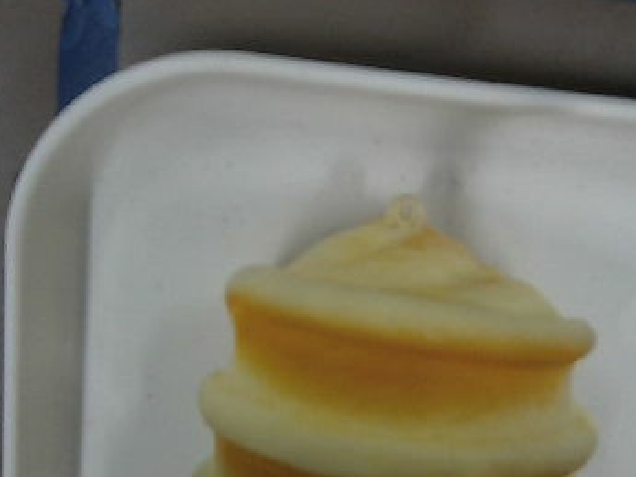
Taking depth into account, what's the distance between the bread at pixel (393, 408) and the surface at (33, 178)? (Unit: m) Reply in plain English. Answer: As the crow flies, the bread at pixel (393, 408) to the surface at (33, 178) is 0.066 m.
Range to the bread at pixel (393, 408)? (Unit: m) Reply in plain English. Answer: The bread at pixel (393, 408) sits 0.122 m from the camera.
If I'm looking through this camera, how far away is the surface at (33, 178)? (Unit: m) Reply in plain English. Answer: The depth of the surface at (33, 178) is 0.135 m.
